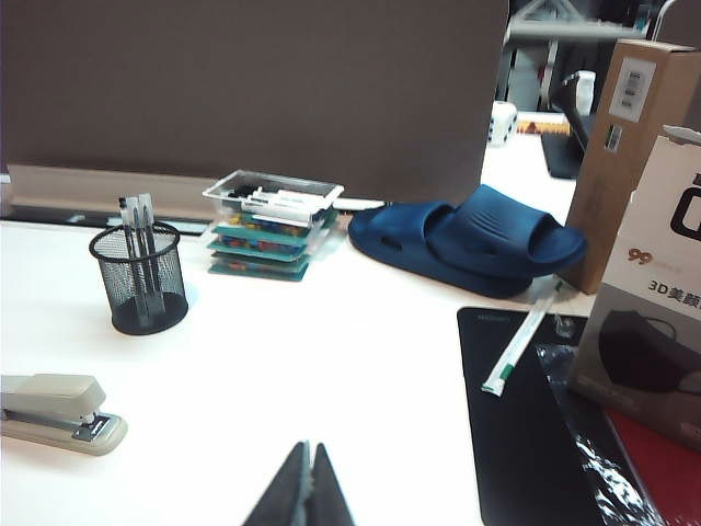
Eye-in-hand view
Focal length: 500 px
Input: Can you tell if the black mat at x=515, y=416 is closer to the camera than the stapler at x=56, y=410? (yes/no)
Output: no
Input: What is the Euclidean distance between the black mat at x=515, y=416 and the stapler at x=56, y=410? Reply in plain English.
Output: Close to 15.4 inches.
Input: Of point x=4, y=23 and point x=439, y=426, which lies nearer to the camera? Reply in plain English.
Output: Pretty sure it's point x=439, y=426.
